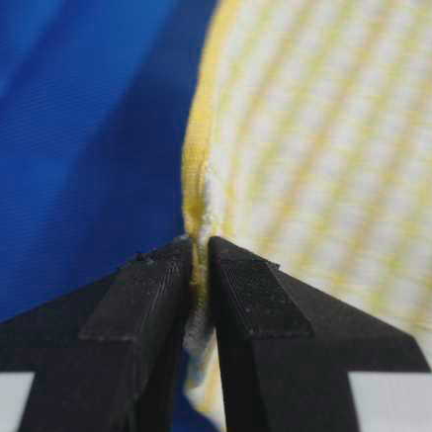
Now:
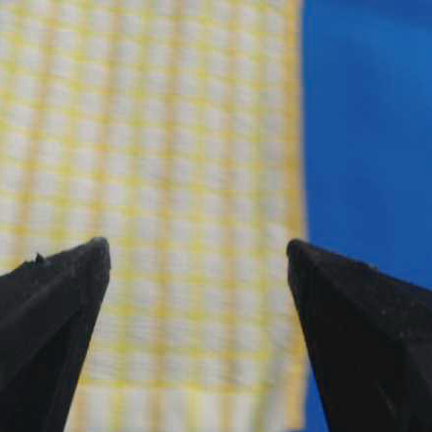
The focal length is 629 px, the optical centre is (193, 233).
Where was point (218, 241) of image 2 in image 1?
out of view
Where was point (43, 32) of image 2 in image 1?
out of view
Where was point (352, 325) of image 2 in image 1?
on the gripper
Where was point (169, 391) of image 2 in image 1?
out of view
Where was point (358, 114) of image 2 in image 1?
out of view
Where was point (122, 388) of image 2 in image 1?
out of view
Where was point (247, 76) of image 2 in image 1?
out of view
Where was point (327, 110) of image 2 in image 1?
out of view
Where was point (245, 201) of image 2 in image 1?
out of view
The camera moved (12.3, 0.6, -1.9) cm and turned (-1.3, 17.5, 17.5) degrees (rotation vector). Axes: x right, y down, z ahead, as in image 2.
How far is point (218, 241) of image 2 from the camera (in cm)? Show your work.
Match in image 1: out of view, so can't triangulate
Estimated depth: about 25.0 cm
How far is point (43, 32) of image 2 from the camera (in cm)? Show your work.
Match in image 1: out of view, so can't triangulate
Estimated depth: about 26.5 cm
